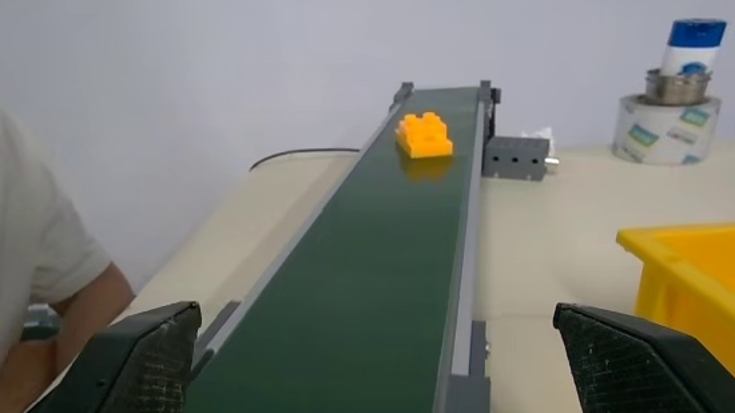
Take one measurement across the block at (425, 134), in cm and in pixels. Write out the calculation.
Real size ≈ 4.2 cm
Edge pixels: (397, 136), (448, 134)
Size in pixels = √((448 − 397)² + (136 − 134)²) = 51 px
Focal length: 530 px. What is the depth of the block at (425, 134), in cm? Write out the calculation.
Depth = focal length × real size ÷ size in pixels = 530 × 4.2 ÷ 51 = 43.6 cm
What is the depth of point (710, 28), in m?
0.50
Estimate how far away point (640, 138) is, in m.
0.54
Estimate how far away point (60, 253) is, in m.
0.62
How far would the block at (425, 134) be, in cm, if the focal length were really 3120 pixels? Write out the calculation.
Depth = focal length × real size ÷ size in pixels = 3120 × 4.2 ÷ 51 = 256.9 cm
